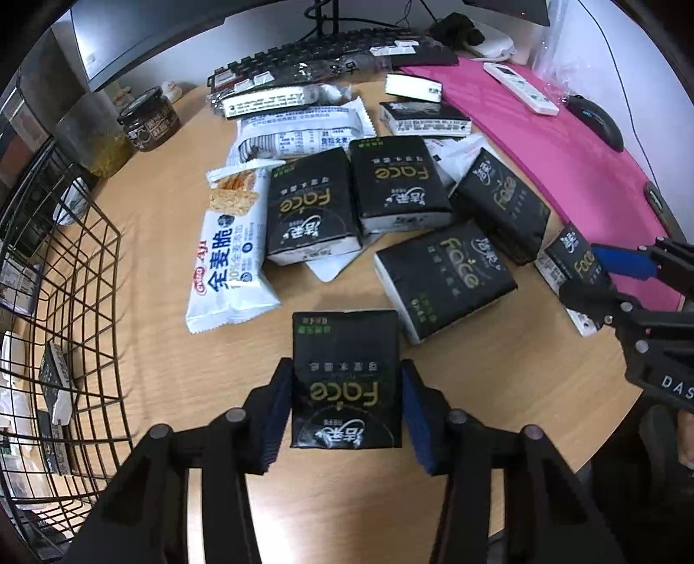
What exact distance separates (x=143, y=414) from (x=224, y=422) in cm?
11.2

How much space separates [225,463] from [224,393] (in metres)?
0.078

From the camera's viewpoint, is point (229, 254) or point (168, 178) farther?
point (168, 178)

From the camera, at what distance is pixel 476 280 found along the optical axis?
0.117 metres

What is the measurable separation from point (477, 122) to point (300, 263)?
0.208 metres

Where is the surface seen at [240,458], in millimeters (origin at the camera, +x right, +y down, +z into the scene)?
(-30, 48, 62)

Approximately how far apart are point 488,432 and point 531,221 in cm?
11.7

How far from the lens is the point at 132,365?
133 millimetres

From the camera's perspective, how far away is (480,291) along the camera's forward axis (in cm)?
11.6

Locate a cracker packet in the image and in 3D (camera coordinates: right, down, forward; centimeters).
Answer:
(229,251), at (-5.7, -2.1, 12.3)

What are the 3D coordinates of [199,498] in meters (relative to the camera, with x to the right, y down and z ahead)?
(-0.085, 0.120, 0.104)

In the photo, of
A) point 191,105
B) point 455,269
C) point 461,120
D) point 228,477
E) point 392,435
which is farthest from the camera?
point 191,105

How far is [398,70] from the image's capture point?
0.230 meters

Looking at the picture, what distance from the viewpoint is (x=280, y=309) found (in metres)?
0.139

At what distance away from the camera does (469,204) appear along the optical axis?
0.131 meters

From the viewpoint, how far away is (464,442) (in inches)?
2.44

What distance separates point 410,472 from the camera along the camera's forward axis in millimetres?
106

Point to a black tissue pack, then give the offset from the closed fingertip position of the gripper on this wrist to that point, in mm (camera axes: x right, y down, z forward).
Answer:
(345, 377), offset (1, 1, -22)

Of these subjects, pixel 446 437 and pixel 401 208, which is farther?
pixel 401 208

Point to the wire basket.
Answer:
(65, 326)

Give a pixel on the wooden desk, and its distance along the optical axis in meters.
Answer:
[173,347], 0.136 meters
